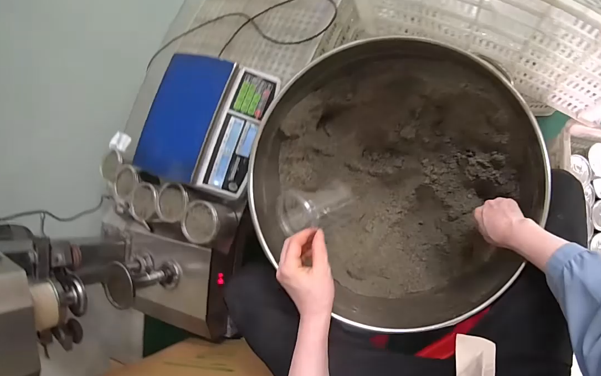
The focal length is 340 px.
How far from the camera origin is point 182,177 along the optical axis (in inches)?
26.66

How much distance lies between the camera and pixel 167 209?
28.52 inches

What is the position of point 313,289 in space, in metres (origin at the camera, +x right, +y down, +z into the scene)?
(0.016, 0.141, 0.467)

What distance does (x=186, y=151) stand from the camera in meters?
0.677

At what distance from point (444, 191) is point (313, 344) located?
0.446 m

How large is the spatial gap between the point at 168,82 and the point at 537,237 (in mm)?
799

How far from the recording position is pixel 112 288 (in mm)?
643

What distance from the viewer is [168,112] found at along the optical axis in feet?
2.352

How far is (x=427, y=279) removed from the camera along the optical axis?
79.1 cm

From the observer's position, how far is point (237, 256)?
886 millimetres

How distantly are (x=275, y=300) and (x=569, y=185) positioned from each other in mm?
547

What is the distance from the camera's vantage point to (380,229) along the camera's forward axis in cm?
80.5

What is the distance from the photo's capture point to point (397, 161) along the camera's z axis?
73.7 centimetres

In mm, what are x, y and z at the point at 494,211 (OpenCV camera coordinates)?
(325, 33, 513)

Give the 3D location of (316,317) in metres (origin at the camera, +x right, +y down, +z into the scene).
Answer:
(0.019, 0.181, 0.459)

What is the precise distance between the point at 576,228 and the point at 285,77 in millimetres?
678
